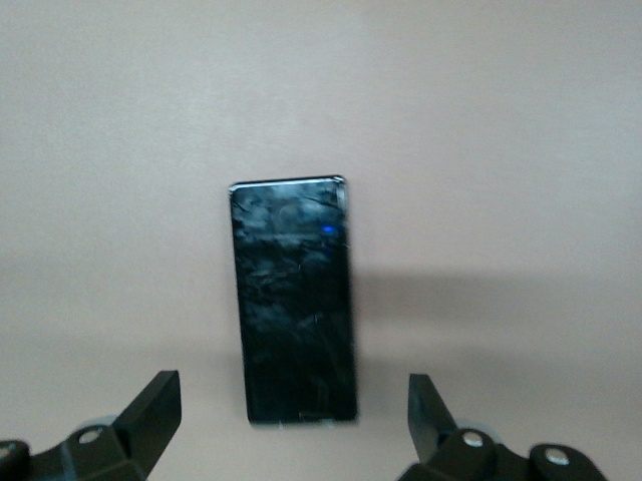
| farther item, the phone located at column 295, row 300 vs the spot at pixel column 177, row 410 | The phone located at column 295, row 300 |
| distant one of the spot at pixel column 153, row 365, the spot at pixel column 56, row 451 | The spot at pixel column 153, row 365 |
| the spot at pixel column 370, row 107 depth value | 238 millimetres |
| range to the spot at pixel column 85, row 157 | 243 millimetres |
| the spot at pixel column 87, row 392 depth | 255 millimetres |
